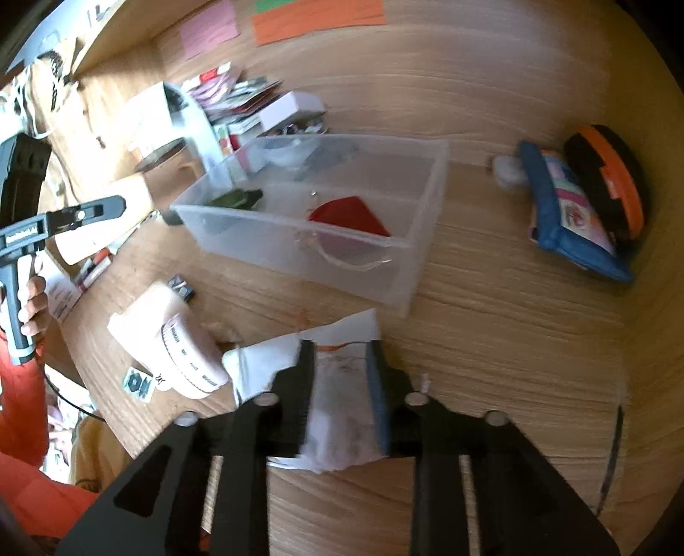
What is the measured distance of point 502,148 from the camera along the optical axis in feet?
0.935

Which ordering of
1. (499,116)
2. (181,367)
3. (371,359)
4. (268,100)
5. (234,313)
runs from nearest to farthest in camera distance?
(371,359) < (181,367) < (234,313) < (499,116) < (268,100)

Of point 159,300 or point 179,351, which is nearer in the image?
point 179,351

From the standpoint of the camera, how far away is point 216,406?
175mm

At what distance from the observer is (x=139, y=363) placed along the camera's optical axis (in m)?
0.206

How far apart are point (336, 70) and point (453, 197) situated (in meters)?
0.251

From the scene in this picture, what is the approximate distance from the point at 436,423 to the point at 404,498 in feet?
0.355

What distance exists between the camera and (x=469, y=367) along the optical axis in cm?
16.7

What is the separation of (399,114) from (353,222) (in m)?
0.209

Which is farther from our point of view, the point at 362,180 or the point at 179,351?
the point at 362,180

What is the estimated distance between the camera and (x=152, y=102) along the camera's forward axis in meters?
0.241

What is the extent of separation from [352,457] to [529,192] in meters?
0.355

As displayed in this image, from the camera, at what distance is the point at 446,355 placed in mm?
176

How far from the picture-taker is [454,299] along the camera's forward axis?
0.204 meters

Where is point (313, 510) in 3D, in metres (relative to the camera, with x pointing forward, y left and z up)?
(0.121, 0.015, -0.144)

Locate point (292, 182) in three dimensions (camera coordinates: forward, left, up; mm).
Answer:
(350, 64, 143)

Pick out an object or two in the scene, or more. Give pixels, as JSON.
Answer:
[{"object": "white paper packet", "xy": [338, 411]}]

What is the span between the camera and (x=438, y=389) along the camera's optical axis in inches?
6.35
